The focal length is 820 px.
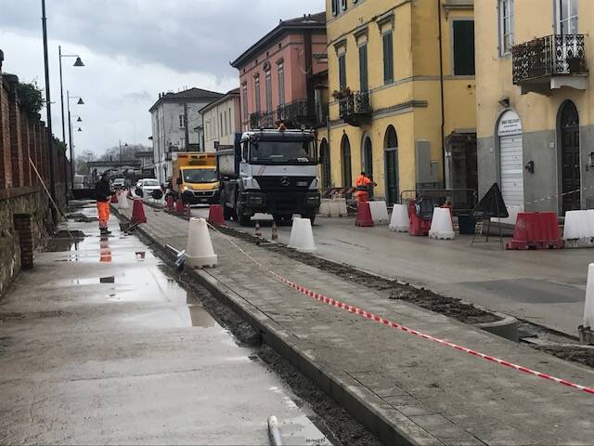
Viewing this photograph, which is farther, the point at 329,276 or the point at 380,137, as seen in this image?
the point at 380,137

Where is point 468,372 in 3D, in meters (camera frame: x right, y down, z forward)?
(1.29, 1.12, 6.20)

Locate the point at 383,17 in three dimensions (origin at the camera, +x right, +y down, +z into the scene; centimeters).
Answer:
(372, -882, 3534)

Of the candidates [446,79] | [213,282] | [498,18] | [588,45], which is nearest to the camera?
[213,282]

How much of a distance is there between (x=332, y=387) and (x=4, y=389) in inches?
107

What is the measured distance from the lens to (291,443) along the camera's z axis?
518 centimetres

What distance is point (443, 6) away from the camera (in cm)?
3303

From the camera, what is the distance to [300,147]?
2650 cm

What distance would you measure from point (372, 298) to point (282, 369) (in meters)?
3.13

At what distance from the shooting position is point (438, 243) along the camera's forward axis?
1933 centimetres

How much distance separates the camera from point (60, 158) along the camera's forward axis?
5253 cm

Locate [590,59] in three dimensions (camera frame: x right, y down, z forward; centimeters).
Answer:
(768, -428, 2152)

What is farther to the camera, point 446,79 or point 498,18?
point 446,79

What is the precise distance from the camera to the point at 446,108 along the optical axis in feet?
110

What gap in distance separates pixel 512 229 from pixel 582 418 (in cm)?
1830

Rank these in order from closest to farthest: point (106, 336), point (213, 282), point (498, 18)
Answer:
1. point (106, 336)
2. point (213, 282)
3. point (498, 18)

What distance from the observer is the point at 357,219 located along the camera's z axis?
86.1 feet

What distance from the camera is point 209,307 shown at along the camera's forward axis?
10680 millimetres

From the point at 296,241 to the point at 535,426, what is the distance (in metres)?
13.2

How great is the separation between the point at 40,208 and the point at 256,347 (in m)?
16.2

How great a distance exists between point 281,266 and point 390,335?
20.8ft

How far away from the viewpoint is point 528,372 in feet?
20.1

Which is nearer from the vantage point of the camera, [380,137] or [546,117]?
[546,117]
